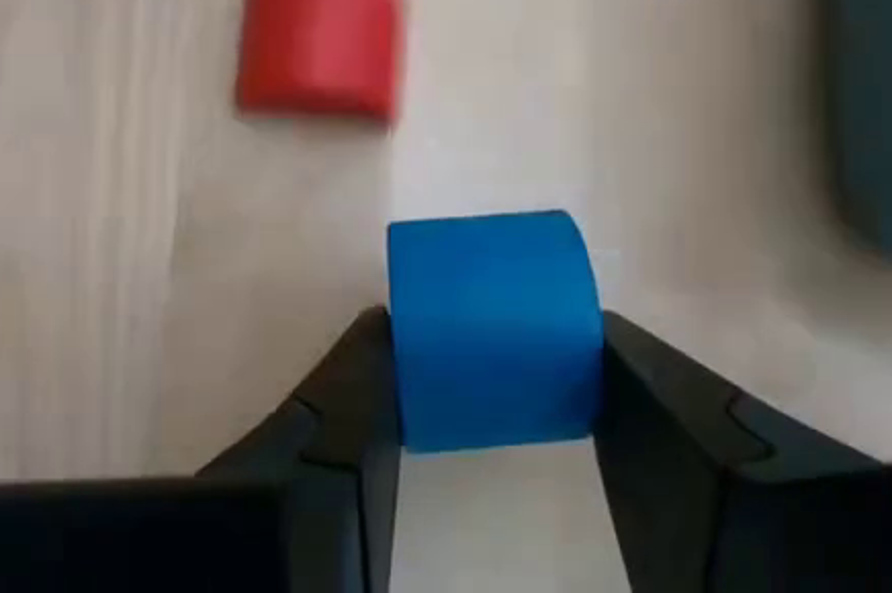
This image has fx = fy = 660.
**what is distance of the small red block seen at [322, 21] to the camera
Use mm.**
140 mm.

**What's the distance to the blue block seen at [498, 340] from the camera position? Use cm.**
9.0 cm.

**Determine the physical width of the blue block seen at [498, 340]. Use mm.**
29 mm.

